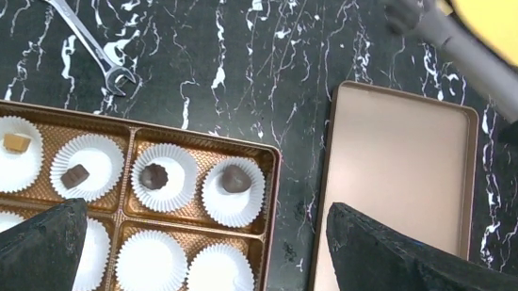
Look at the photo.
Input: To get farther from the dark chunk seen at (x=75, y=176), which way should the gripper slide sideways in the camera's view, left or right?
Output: right
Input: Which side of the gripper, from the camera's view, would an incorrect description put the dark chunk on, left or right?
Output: right
